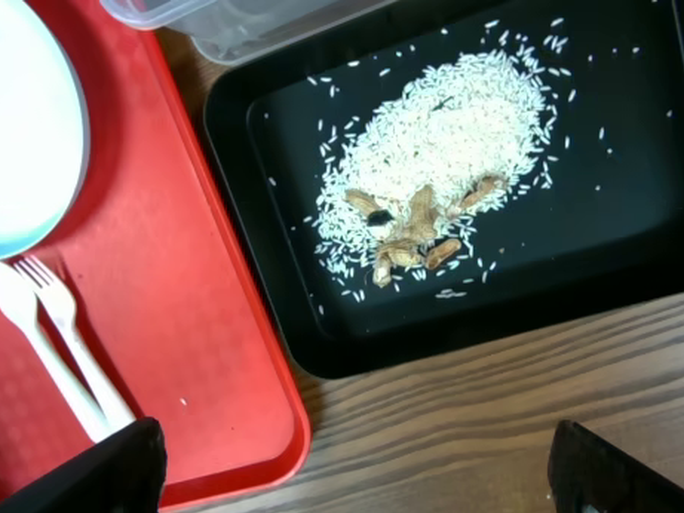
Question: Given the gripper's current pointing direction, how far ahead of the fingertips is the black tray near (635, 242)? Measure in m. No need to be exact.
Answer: 0.19m.

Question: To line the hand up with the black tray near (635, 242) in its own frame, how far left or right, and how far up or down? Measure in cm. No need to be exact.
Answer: 17cm right, 3cm down.

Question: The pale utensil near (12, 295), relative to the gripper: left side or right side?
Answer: Left.

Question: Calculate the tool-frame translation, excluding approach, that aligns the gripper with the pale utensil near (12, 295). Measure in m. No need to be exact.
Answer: 0.25m left, 0.09m down.

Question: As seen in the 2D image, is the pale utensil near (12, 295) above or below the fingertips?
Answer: Above.

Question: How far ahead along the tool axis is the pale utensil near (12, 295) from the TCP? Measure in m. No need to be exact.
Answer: 0.23m.

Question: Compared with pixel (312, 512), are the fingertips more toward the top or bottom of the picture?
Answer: Top.

